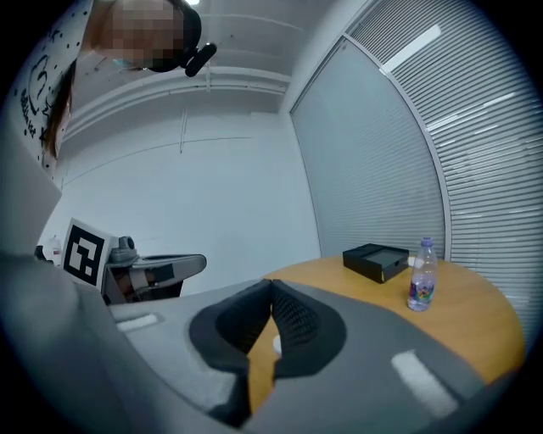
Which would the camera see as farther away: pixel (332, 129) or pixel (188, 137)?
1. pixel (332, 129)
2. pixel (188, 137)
2

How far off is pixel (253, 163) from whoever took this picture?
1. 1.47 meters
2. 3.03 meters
1

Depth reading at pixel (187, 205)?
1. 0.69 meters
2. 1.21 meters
2

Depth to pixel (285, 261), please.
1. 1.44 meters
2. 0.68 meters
1

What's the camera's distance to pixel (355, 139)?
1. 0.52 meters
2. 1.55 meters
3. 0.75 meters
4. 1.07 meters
3

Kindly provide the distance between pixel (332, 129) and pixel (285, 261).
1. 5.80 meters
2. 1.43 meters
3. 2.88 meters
2

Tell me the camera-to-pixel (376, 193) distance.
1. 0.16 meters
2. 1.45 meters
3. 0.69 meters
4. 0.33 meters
3

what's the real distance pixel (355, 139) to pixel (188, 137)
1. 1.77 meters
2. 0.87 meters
1

